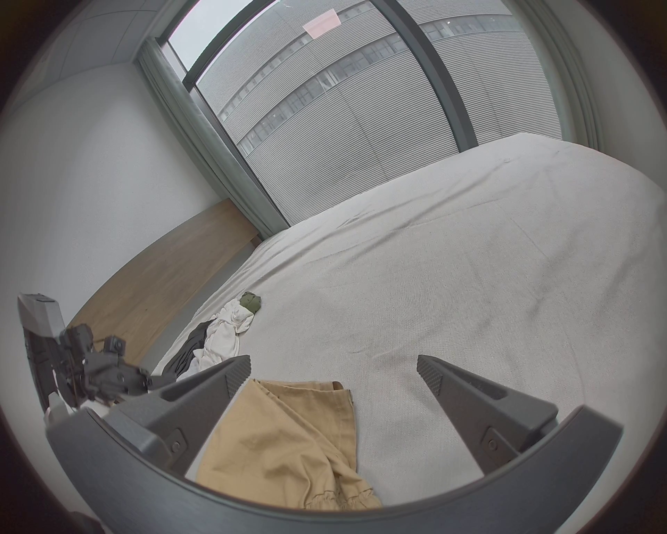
Which of the surface at [271, 207] or the surface at [389, 122] is the shorter distance from the camera? Tell me briefly. Answer: The surface at [389, 122], I think.
What's the z-distance of the surface at [336, 217] from the camera? Answer in a sentence. Answer: It's roughly 33.7 inches from the lens.
Can you tell how far the surface at [198, 358] is from the camera? Answer in a sentence. Answer: Its depth is about 15.0 inches.
